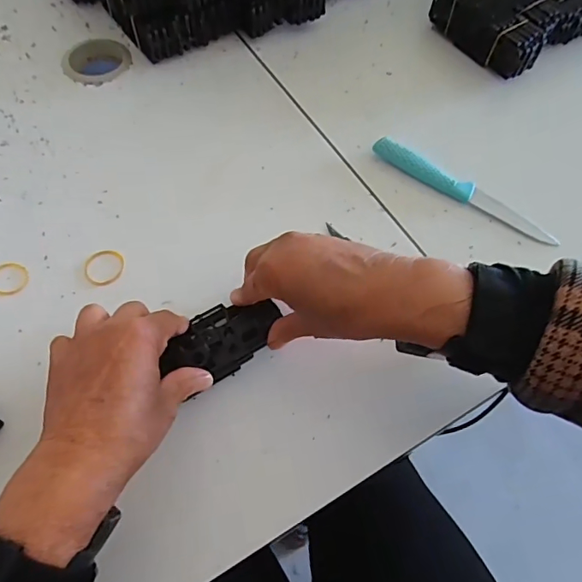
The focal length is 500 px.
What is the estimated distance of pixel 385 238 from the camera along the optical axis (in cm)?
43.6

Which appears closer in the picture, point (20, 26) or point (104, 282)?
point (104, 282)

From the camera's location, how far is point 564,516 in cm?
101.3

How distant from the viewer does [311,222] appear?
0.437 meters

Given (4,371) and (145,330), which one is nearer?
(145,330)

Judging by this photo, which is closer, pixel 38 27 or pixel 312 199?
pixel 312 199

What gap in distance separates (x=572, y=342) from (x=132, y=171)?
1.252ft

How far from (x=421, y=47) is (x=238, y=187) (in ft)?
0.935

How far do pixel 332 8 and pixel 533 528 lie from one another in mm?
1069

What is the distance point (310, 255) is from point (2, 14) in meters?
0.525

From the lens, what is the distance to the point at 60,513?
225 millimetres

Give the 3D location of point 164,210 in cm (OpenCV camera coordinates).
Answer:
(-11.1, -7.1, 43.9)

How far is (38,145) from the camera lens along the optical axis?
473 mm

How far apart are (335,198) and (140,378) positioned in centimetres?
25.7

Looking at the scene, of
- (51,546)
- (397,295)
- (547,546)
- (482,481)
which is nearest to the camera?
(51,546)

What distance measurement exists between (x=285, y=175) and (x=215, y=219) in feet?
0.267

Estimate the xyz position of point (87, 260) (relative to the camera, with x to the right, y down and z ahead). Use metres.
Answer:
(-0.167, -0.025, 0.410)

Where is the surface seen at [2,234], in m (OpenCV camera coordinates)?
(-0.245, -0.047, 0.422)

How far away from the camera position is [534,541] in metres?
1.055

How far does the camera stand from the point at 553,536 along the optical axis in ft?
3.378

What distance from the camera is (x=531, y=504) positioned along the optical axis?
106.4 cm

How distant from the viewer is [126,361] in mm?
270

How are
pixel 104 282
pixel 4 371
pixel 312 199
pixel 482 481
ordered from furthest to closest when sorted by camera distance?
1. pixel 482 481
2. pixel 312 199
3. pixel 104 282
4. pixel 4 371
